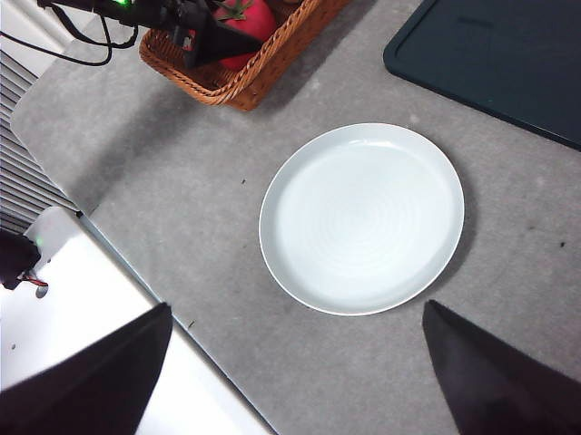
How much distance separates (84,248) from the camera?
0.502 m

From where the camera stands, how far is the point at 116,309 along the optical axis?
449 mm

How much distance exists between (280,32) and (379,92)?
0.119m

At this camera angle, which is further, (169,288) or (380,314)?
(169,288)

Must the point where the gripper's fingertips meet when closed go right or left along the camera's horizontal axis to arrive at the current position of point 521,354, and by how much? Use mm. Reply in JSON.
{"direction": "right", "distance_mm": 47}

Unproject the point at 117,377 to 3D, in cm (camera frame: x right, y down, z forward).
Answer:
(-4.0, 3.6, 9.2)

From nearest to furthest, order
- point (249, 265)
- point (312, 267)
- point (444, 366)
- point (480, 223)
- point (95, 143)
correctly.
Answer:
point (444, 366), point (480, 223), point (312, 267), point (249, 265), point (95, 143)

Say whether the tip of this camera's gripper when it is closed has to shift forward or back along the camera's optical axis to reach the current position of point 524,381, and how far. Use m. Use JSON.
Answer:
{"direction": "back", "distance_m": 0.046}

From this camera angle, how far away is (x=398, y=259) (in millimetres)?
350

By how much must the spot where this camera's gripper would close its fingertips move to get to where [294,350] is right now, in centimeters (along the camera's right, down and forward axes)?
(-0.4, 8.7, 23.3)

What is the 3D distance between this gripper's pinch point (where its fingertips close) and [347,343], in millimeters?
236

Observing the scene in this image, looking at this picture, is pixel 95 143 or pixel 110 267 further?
pixel 95 143

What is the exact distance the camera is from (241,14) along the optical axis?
44.0cm

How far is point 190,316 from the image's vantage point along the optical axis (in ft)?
1.339

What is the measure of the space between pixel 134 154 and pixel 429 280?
401 millimetres

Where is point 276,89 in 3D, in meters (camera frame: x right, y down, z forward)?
(-0.025, -0.150, 0.482)

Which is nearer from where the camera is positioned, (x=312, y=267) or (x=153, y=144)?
(x=312, y=267)

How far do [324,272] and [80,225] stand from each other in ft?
1.117

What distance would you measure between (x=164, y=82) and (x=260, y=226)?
0.974 feet

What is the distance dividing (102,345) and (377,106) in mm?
377

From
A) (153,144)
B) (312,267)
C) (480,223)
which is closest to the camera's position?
(480,223)

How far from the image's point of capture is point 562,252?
308 millimetres

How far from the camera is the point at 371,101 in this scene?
1.395 ft

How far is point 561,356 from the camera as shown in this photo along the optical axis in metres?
0.284

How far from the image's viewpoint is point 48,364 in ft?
1.497

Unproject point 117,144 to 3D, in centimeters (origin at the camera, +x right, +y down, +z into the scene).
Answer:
(-24.2, -9.7, 55.3)

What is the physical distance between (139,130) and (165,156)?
0.073m
